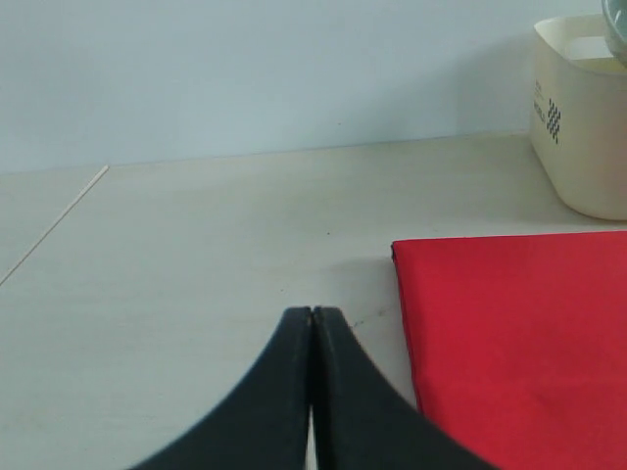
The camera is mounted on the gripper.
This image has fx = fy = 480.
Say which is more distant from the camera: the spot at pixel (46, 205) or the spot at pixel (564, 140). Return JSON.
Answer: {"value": "spot at pixel (46, 205)"}
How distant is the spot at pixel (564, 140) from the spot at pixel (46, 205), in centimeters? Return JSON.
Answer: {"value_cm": 62.1}
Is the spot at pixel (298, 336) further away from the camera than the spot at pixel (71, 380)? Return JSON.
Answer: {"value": false}
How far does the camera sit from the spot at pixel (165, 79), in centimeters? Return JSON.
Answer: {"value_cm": 64.6}
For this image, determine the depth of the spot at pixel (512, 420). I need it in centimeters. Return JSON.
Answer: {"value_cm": 28.2}
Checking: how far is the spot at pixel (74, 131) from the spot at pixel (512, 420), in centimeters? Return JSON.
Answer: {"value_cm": 66.2}
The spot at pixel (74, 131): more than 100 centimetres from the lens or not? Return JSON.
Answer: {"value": false}
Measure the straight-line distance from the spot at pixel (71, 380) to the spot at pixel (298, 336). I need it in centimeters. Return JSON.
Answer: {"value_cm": 34.6}
